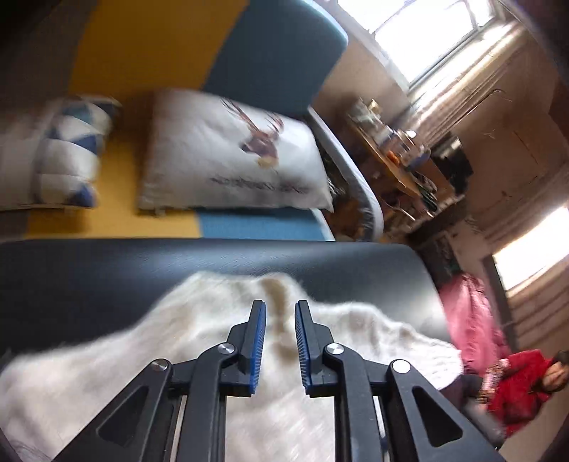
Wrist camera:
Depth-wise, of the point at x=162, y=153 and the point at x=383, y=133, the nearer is the point at x=162, y=153.
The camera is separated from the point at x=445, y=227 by 213.1 cm.
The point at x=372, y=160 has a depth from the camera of 103.2 cm.
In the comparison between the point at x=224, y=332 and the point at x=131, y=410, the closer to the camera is the point at x=131, y=410.
